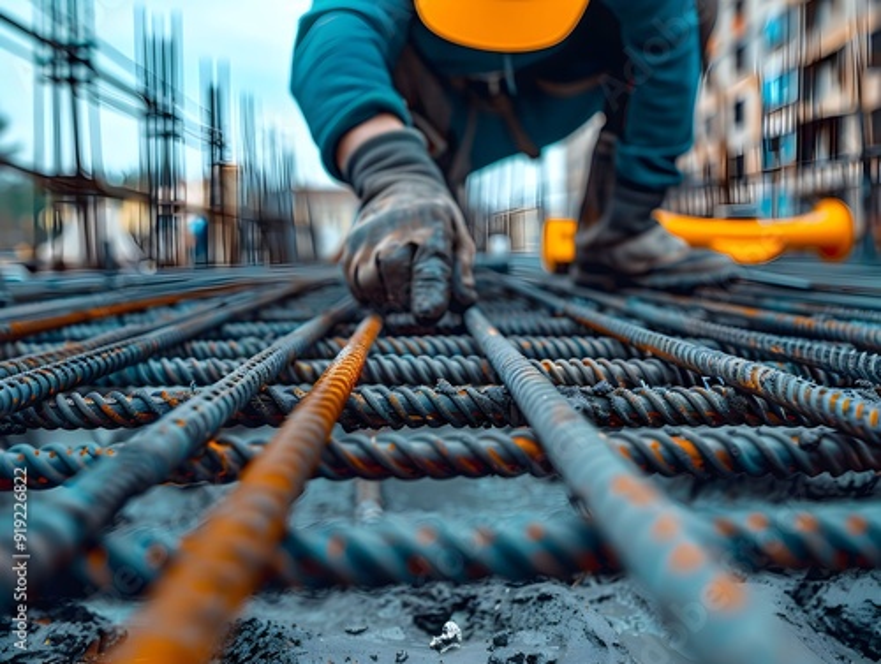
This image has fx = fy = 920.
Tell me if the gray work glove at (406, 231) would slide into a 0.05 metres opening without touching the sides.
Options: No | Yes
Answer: No
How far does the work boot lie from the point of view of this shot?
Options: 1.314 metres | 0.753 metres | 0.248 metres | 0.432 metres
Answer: 1.314 metres
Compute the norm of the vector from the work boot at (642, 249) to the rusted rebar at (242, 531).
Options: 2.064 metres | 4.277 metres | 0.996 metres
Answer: 0.996 metres
